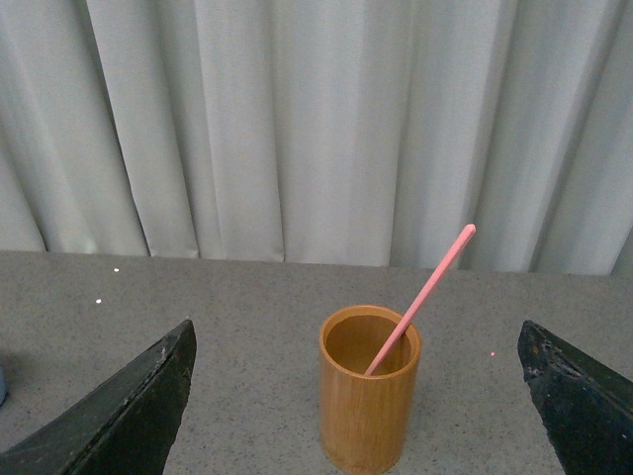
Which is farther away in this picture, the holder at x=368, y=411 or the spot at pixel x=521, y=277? spot at pixel x=521, y=277
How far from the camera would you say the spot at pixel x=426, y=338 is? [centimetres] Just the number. 49.4
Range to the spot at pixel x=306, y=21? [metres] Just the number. 0.481
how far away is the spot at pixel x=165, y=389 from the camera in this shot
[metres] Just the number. 0.083
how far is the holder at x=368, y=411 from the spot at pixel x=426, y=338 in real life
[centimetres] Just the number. 21.8
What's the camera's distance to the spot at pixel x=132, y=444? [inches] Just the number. 2.8
